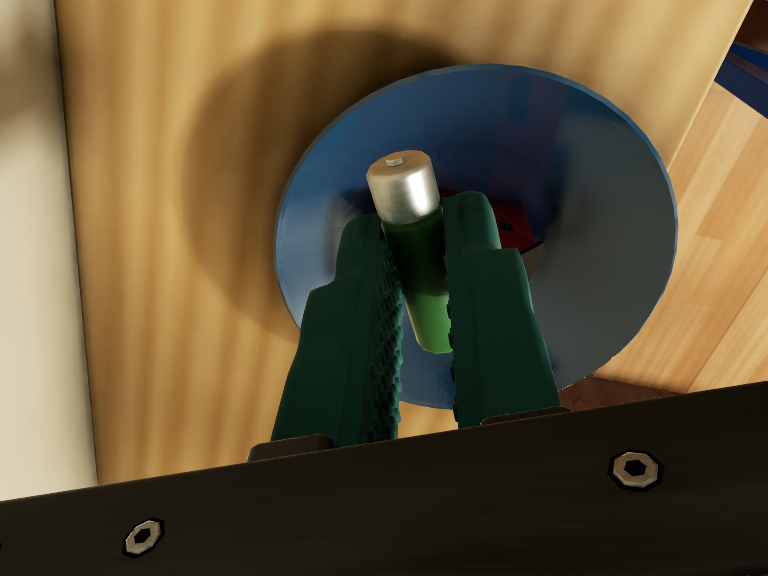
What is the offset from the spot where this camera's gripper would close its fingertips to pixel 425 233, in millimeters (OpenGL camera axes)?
(0, 0, 17)

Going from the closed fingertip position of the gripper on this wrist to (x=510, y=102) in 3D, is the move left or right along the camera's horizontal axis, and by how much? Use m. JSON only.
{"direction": "right", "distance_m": 0.033}

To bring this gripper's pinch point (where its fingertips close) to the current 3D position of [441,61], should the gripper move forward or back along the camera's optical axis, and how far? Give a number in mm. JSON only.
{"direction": "forward", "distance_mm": 75}

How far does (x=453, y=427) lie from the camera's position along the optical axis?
1.090 ft

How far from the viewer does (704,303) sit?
4.649 ft

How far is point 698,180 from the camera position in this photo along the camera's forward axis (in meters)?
1.25

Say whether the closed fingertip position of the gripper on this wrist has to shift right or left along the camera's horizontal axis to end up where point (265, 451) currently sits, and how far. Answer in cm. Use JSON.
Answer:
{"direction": "left", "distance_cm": 2.6}

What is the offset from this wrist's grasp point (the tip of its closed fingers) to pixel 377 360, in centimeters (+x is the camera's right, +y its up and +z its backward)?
(-1.0, -2.5, 4.5)

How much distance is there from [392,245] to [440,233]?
11mm

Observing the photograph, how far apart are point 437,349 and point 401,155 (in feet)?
0.16

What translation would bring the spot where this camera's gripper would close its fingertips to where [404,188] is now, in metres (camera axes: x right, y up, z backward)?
(-0.005, 0.009, 0.023)

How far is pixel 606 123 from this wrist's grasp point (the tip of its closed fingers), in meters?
0.09

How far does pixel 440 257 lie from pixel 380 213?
0.02 meters

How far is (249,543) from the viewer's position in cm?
6.2

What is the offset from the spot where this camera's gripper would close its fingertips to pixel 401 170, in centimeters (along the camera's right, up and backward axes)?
(-0.6, 1.2, 2.3)

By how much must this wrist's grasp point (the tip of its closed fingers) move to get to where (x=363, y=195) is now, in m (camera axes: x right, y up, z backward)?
(-0.017, 0.025, -0.094)

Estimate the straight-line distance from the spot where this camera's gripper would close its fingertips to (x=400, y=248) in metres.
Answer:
0.01

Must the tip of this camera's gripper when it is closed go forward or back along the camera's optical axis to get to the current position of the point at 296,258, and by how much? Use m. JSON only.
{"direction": "forward", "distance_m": 0.089}

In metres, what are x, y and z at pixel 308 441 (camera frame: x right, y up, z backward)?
(-0.010, -0.021, -0.085)

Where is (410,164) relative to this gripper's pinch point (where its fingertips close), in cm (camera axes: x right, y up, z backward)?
(-0.4, 1.4, 2.2)
